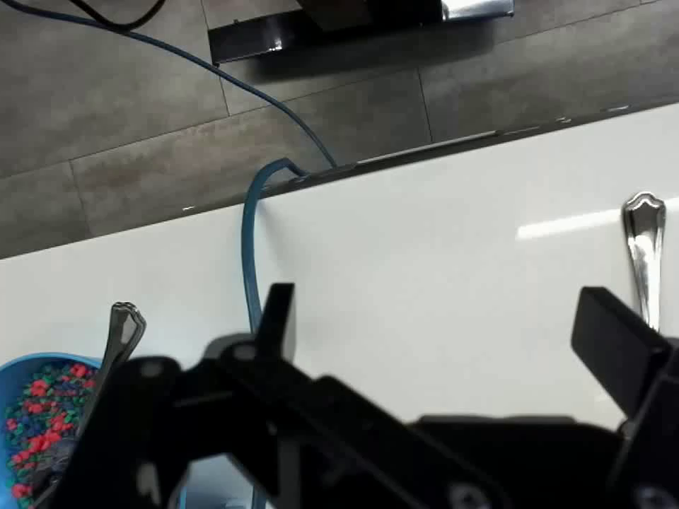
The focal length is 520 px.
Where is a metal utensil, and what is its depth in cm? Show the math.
Location: (643, 209)
Endpoints: (638, 303), (645, 191)
Size in the image = sqrt((645 - 638)^2 + (303 - 191)^2) = 112 px
Actual size: about 7.1 cm
Distance from the camera = focal length * actual size / size in the image = 520 * 7.1 / 112 = 33.0 cm
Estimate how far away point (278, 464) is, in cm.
9.8
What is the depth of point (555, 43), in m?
1.084
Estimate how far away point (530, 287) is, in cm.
34.3
